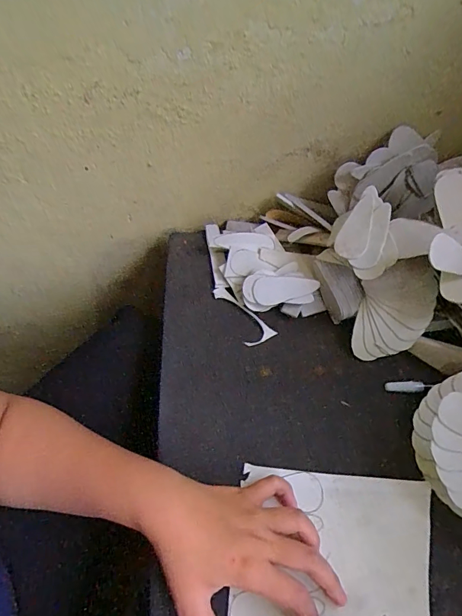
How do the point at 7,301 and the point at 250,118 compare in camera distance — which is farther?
the point at 7,301

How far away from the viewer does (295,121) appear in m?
0.43

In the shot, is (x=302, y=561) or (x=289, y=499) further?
(x=289, y=499)

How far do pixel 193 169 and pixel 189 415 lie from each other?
0.901 ft

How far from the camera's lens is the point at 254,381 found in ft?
1.33

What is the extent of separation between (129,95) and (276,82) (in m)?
0.14

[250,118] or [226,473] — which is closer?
[226,473]

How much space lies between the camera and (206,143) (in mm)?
433

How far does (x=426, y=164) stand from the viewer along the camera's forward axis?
0.43 m

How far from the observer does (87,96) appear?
0.38 m

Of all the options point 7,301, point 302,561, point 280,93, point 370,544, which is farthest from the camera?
point 7,301

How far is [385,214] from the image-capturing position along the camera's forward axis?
1.284 feet

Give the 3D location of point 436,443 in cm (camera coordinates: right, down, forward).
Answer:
(16.9, 11.2, 32.7)

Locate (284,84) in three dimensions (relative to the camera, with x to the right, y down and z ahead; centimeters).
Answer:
(5.2, -22.0, 39.1)

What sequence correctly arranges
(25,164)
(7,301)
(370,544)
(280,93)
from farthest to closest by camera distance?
1. (7,301)
2. (25,164)
3. (280,93)
4. (370,544)

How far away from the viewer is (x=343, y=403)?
0.40 meters

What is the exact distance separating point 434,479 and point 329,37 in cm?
40.9

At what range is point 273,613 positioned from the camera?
0.991 ft

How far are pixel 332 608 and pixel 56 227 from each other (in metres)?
0.49

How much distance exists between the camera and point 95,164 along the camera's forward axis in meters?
0.45

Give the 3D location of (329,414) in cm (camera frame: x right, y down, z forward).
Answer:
(9.6, 10.5, 39.2)

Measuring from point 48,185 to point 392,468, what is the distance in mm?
468

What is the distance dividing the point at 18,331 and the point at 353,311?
571 mm
